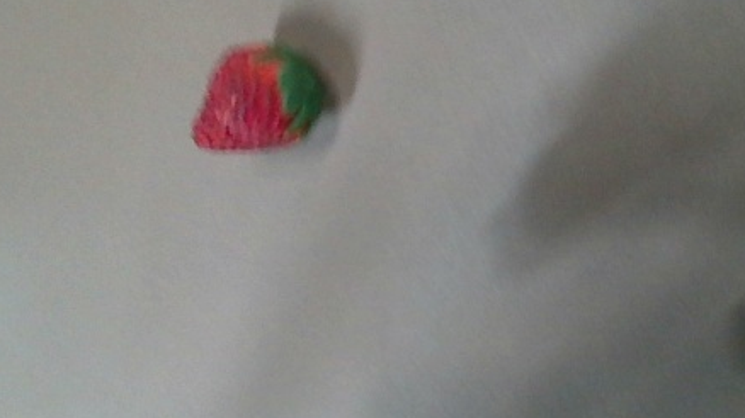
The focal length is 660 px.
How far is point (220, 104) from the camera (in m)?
0.195
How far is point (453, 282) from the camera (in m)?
0.212
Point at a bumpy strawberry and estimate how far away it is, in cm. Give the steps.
Location: (266, 92)
Opposite edges: (206, 97), (324, 97)
Span in the image = 324 − 206 = 118 px
Actual span ≈ 3.5 cm
Depth = focal length × actual span / span in the image = 660 × 3.5 / 118 = 19.6 cm
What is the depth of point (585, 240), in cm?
18.4
